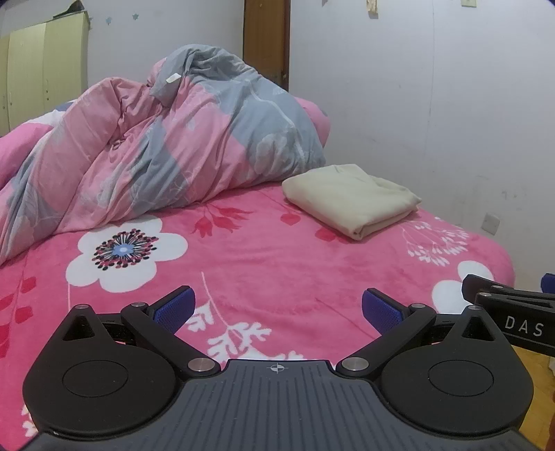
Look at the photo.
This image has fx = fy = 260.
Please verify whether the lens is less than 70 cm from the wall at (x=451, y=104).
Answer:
Nope.
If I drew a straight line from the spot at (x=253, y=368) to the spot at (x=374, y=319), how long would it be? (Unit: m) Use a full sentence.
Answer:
The distance from the spot at (x=253, y=368) to the spot at (x=374, y=319) is 0.089 m.
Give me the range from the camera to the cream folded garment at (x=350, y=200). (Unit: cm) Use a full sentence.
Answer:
In this image, the depth of the cream folded garment at (x=350, y=200) is roughly 49.0 cm.
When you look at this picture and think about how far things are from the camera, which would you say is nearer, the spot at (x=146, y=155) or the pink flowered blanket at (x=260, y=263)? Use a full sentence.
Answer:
Between the spot at (x=146, y=155) and the pink flowered blanket at (x=260, y=263), the one that comes first in depth is the pink flowered blanket at (x=260, y=263).
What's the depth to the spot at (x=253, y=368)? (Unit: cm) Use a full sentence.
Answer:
From the viewpoint of this photo, the spot at (x=253, y=368) is 6.1 cm away.
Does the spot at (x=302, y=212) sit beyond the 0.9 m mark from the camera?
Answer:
Nope.
